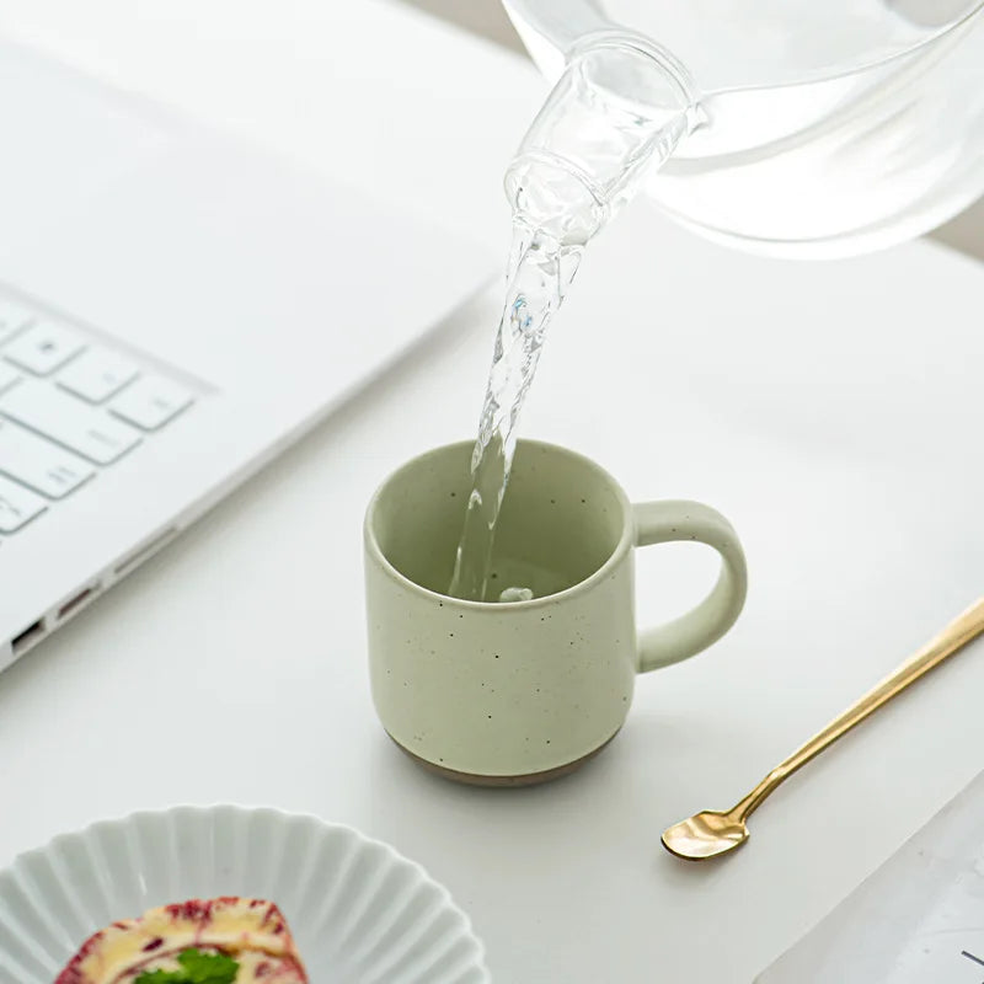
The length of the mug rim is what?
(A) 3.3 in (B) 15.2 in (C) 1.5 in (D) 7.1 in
(A)
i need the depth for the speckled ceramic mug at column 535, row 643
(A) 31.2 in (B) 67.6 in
(A)
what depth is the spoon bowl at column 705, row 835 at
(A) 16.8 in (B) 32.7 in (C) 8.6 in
(B)
